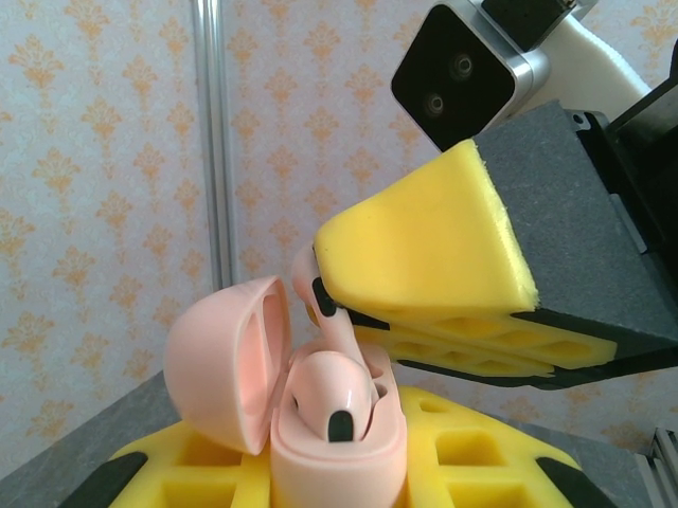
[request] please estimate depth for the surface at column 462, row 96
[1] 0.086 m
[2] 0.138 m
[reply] 2
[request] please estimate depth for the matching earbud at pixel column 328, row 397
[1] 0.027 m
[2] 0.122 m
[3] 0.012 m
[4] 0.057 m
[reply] 4
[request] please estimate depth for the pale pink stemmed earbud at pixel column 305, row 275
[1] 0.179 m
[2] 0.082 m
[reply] 2
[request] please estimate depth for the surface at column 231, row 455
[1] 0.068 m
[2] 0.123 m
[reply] 1
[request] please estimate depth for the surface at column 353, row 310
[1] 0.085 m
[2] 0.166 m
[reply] 1
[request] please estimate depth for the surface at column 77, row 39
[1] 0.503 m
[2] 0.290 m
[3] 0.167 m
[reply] 1
